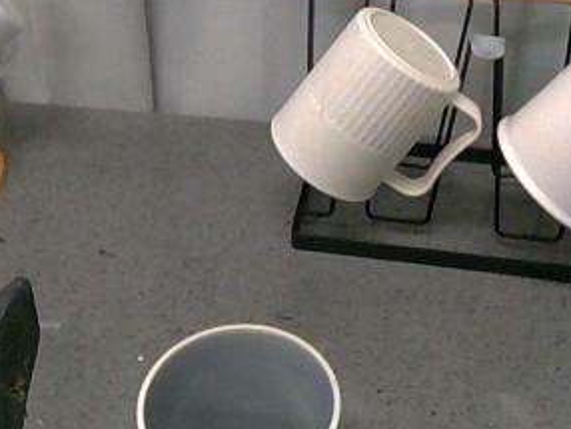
Need the farther of the point at column 22, row 92 and the point at column 500, row 308 from the camera. Tell me briefly. -> Farther: the point at column 22, row 92
Of the two, the point at column 20, row 106 and the point at column 68, row 248, which is closest to the camera? Tell me briefly. -> Looks like the point at column 68, row 248.
How far is the point at column 274, row 316 to the point at column 210, row 362? A rough figure will do. Tell me briefly. -> Roughly 0.14 m in a straight line.
what is distance of the point at column 274, row 316 to the camera
A rough figure will do. Tell me briefly. -> Around 0.50 m.
Estimate the distance from the camera to the point at column 210, row 362. A rough figure will do. Tell me briefly. -> Roughly 0.37 m.
Along the viewing direction, how far away is the point at column 468, row 382? A rough figure will do. Tell me briefly. -> About 0.46 m from the camera.
